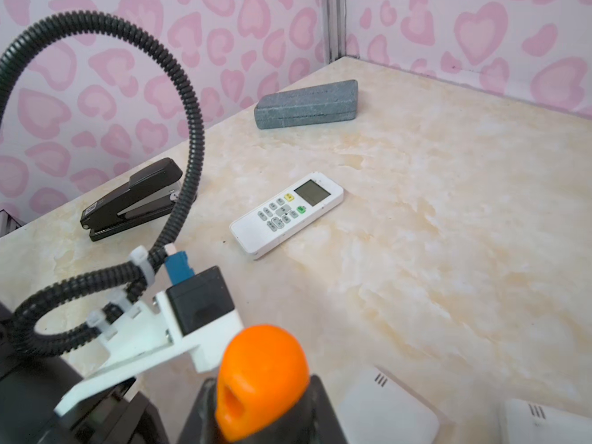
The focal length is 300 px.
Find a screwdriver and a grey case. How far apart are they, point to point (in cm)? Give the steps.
Screwdriver: pixel (264, 410), depth ≈ 6.7 cm
Grey case: pixel (326, 103), depth ≈ 44.5 cm
Gap in the image plane ≈ 23.3 cm
Depth gap = 44.5 - 6.7 = 37.8 cm
Straight-line distance = √(gap in the image plane² + depth gap²) = √(23.3² + 37.8²) = 44.4 cm
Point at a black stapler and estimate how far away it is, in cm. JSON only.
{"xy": [142, 199], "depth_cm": 40.0}
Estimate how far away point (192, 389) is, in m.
0.25
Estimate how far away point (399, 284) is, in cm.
26.5
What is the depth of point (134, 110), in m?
0.55
